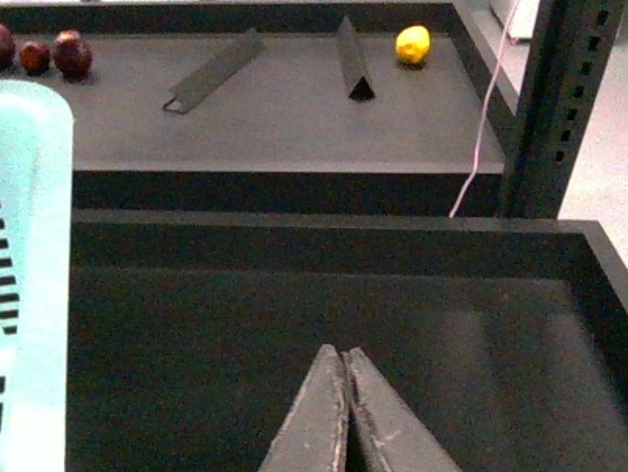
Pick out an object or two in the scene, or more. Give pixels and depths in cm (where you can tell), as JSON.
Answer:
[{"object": "shelf", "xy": [258, 113]}, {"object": "black post", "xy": [570, 21], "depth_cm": 60.4}, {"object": "dark tabletop", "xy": [258, 303]}, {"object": "yellow fruit", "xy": [413, 42], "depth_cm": 121.3}]

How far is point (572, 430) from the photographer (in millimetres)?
572

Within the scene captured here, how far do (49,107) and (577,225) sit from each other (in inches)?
23.71

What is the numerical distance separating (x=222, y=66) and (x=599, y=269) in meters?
0.81

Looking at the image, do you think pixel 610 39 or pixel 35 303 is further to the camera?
pixel 610 39

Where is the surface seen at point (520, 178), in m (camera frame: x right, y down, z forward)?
(0.237, -0.066, 0.724)

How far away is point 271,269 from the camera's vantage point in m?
0.75

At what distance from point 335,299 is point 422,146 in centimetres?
35.8

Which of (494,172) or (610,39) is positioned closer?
(610,39)

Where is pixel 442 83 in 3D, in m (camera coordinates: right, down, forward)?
(0.236, -0.281, 1.154)

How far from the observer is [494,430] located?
57.1 centimetres

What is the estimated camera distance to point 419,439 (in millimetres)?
77

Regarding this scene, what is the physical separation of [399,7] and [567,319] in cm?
89.7

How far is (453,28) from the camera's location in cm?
132.4

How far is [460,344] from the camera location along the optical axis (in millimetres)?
656

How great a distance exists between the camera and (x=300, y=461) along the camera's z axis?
0.07 metres

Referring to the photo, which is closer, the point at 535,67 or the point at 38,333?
the point at 38,333

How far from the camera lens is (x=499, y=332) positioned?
671 millimetres
